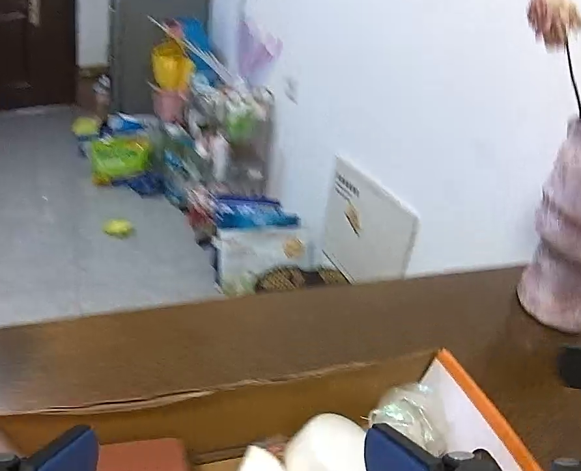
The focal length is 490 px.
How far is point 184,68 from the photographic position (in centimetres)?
228.2

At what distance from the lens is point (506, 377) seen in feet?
1.43

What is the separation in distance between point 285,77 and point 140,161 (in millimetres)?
1090

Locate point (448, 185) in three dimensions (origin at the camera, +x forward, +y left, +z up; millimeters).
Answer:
(1055, -355, 120)

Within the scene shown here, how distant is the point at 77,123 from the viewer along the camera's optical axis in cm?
291.5

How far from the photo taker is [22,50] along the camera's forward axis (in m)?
3.62

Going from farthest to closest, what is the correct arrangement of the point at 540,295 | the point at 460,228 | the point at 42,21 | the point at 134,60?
the point at 42,21, the point at 134,60, the point at 460,228, the point at 540,295

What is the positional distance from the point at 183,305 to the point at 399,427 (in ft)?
0.83

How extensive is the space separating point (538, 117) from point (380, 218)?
1.818ft

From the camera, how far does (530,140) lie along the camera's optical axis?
0.83 metres

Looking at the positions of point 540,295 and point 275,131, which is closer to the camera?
point 540,295

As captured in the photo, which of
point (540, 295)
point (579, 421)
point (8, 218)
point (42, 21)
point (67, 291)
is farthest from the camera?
point (42, 21)

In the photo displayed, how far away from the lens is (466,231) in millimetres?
1012

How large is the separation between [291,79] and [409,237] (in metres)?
0.85

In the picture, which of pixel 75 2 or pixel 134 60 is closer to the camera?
pixel 134 60

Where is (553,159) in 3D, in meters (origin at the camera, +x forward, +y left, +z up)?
(0.784, -0.474, 0.153)

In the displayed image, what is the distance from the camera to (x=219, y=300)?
1.575 ft

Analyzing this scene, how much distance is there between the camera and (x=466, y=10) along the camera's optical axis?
0.93 metres

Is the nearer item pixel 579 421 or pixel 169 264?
pixel 579 421

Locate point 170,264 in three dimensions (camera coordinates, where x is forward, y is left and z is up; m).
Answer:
(1.920, 0.479, -0.112)

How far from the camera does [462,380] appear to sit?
321 mm

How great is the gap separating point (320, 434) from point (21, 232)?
84.44 inches

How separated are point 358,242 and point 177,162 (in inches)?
47.91
